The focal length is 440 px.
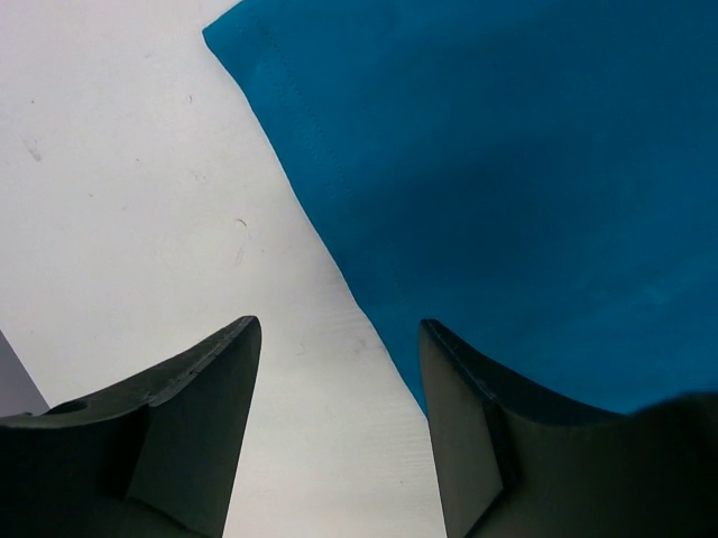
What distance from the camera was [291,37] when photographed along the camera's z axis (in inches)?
6.18

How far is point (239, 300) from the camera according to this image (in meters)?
0.21

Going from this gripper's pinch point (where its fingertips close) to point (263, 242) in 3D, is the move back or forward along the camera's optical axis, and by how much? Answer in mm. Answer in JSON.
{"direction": "forward", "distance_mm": 44}

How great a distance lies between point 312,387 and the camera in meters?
0.22

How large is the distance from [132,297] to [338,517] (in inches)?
6.58

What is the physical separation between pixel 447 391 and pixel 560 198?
0.283 feet

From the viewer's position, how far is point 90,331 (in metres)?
0.25

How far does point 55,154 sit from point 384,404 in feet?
0.65

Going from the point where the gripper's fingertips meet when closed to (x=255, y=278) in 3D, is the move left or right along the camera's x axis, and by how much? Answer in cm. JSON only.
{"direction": "left", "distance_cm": 4.0}

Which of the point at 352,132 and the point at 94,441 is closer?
the point at 94,441

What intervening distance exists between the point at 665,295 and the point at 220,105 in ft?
0.60

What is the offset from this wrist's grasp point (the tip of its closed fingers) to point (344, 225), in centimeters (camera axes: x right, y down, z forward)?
(0.2, -3.7, 3.0)

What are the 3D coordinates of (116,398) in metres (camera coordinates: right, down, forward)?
(-0.043, 0.022, 0.079)

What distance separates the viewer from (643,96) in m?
0.14

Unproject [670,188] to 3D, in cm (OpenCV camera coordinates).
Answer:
(10.3, -2.8, 14.2)

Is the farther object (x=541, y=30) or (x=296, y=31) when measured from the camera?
(x=296, y=31)

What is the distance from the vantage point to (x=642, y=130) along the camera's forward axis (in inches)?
5.43

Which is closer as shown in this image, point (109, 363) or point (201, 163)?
point (201, 163)

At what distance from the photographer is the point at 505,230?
0.530 ft

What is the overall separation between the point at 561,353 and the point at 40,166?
253mm

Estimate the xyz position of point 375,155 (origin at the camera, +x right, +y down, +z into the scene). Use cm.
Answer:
(0.8, -4.5, 16.5)

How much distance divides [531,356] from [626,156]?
0.08 m

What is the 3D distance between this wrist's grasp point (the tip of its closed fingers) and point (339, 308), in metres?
0.05

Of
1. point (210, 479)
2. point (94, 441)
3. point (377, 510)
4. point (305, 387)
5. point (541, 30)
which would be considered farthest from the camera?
point (377, 510)

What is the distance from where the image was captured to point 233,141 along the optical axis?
179mm

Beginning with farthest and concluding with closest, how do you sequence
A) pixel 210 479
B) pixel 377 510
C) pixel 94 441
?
pixel 377 510, pixel 210 479, pixel 94 441

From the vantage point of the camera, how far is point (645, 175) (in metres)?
0.14
